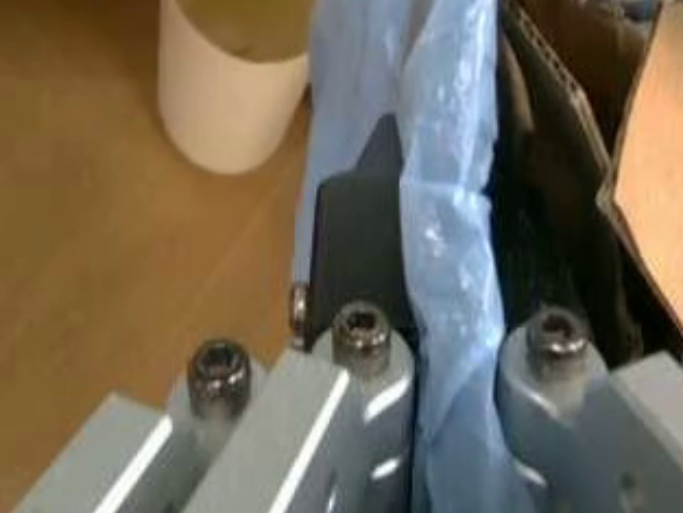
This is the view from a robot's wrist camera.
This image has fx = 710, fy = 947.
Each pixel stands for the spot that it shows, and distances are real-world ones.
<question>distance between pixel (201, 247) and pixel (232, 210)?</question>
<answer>about 61 mm</answer>
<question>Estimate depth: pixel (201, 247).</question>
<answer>about 963 mm</answer>
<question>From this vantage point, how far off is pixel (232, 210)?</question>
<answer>about 994 mm</answer>
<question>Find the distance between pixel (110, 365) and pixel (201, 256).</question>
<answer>about 158 mm</answer>
